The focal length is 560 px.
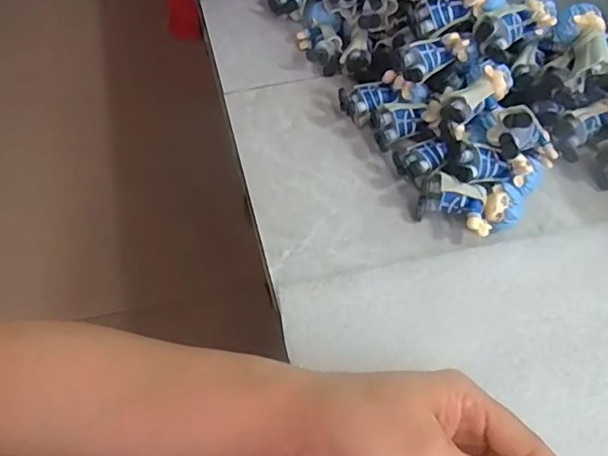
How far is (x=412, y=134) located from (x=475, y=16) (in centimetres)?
8.7

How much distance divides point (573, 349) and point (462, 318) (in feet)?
0.20

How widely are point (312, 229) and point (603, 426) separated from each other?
18.9 centimetres

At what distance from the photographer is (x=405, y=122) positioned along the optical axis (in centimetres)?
38.1

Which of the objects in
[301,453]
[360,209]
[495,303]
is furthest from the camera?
[360,209]

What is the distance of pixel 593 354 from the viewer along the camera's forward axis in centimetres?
32.3

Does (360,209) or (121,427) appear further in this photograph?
(360,209)

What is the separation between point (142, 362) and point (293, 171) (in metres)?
0.16

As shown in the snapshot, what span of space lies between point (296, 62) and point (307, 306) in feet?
0.69

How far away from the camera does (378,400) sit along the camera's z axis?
0.806ft

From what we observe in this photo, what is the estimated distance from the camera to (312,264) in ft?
1.12

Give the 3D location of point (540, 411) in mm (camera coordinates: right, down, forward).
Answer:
(123, 96, 304)

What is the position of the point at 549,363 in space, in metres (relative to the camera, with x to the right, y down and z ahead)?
(0.134, 0.074, 0.318)

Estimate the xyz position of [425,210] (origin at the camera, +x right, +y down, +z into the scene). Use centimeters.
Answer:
(7.8, -1.2, 36.2)

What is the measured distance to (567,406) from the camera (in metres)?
0.31

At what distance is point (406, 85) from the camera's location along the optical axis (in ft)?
1.27

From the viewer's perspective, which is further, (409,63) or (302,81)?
(302,81)

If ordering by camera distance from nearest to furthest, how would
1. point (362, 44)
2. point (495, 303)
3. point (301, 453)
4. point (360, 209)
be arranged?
point (301, 453) < point (495, 303) < point (360, 209) < point (362, 44)

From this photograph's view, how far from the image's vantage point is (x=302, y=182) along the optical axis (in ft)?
1.24

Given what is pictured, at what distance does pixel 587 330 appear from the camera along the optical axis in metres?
0.33

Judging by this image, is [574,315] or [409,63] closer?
[574,315]

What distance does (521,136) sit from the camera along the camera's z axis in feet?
1.15

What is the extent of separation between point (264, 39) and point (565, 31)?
22.5 cm
